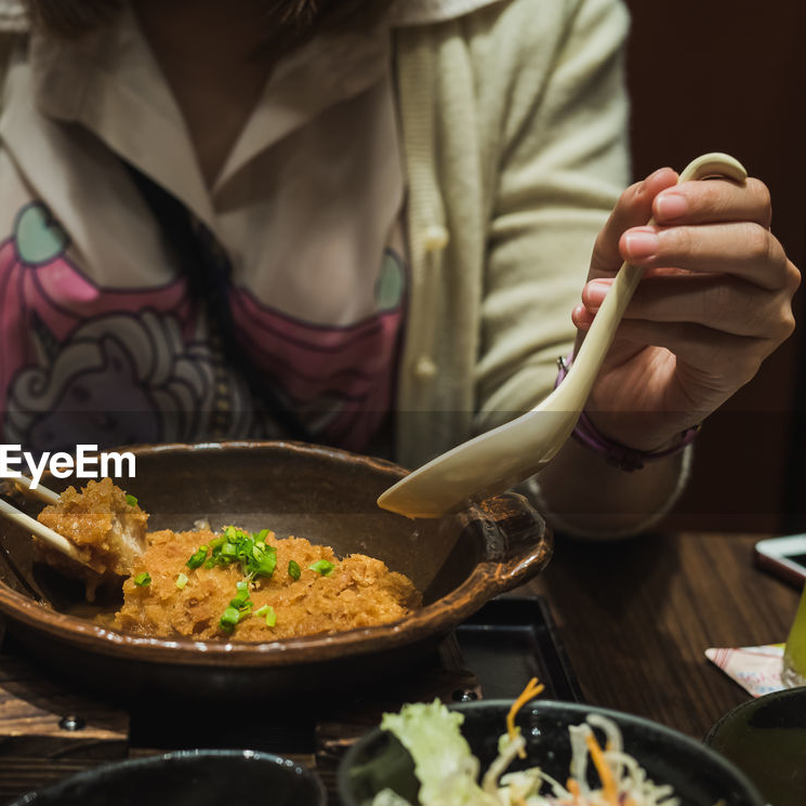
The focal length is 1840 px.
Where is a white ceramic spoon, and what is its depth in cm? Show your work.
Pixel: (540, 423)
Opposite edges: (435, 514), (745, 168)
Size in pixels = √((745 - 435)² + (514 - 168)²) = 465 px
Actual size ≈ 16.8 cm
Depth = focal length × actual size / size in pixels = 1840 × 16.8 / 465 = 66.5 cm
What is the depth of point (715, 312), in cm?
66.2
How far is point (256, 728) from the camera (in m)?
0.63
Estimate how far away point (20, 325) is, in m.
0.93
